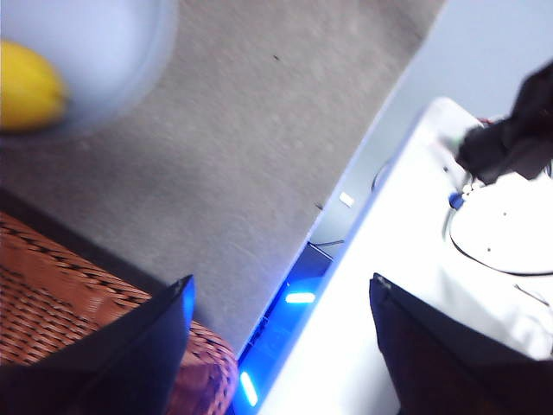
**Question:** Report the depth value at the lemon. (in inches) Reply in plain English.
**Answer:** Maybe 11.0 in.

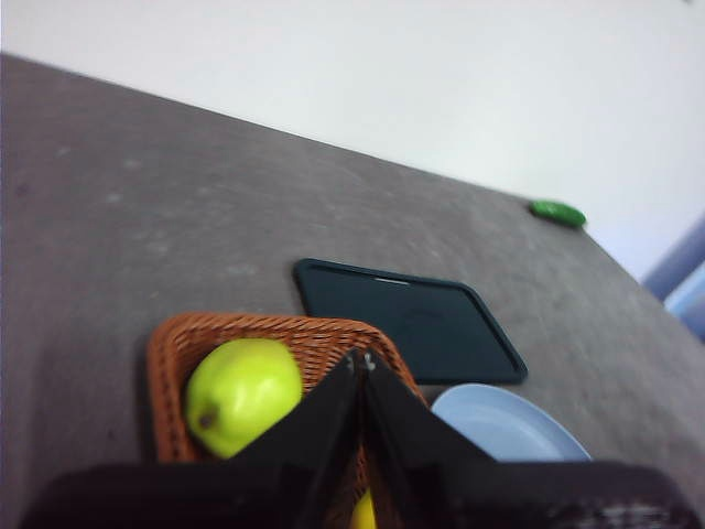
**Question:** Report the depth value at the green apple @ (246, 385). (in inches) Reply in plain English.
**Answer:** Maybe 11.8 in.

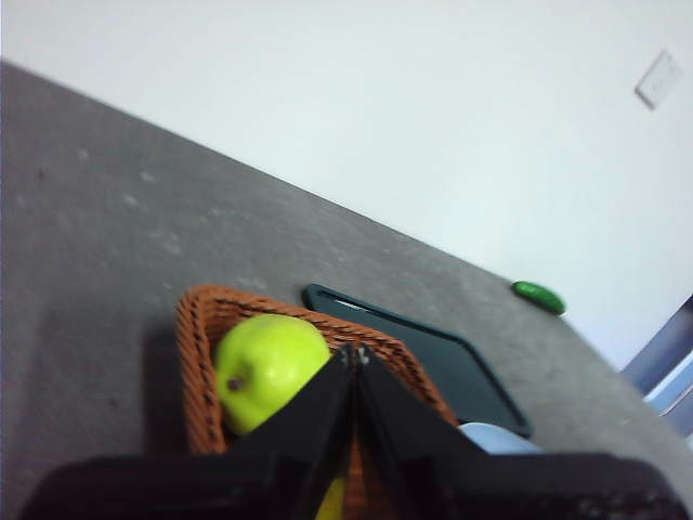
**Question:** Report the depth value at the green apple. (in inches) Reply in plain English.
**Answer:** Maybe 10.3 in.

